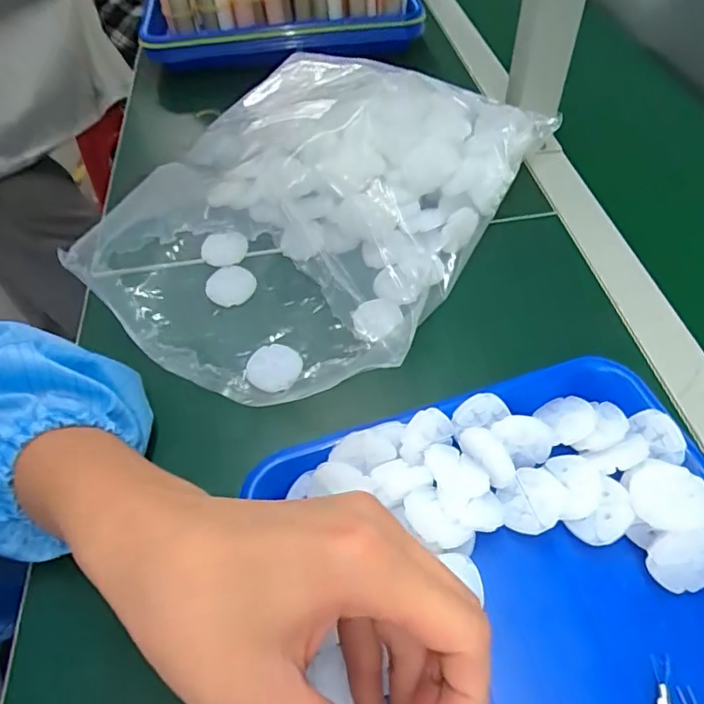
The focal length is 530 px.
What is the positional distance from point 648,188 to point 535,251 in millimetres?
177

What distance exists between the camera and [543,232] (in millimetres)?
465

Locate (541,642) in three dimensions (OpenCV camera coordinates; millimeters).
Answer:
(91, 139, 251)

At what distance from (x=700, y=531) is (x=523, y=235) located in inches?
11.34

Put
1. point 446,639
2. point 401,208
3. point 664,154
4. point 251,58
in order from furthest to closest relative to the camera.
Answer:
point 251,58, point 664,154, point 401,208, point 446,639

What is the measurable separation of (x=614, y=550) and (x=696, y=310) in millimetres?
488

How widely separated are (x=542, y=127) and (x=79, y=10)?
23.00 inches

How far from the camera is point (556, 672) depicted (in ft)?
0.80

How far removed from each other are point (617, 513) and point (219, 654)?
202 mm

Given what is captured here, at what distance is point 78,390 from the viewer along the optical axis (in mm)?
301

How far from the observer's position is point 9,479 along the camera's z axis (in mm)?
256

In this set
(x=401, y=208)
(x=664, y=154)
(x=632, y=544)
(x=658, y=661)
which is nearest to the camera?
(x=658, y=661)

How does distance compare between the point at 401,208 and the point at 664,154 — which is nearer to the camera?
the point at 401,208

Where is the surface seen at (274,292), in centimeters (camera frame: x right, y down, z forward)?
(-6.0, -4.7, 41.8)

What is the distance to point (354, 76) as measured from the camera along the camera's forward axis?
0.44 m

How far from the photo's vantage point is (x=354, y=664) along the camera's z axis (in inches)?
8.18

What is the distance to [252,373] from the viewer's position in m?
0.36

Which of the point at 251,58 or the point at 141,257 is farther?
the point at 251,58

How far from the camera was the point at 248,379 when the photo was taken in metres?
0.36

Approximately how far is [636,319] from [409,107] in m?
0.44

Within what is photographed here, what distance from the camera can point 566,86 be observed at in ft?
1.63

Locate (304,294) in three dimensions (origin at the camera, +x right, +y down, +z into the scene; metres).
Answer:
(-0.036, -0.044, 0.413)

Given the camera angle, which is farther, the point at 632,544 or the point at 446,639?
the point at 632,544
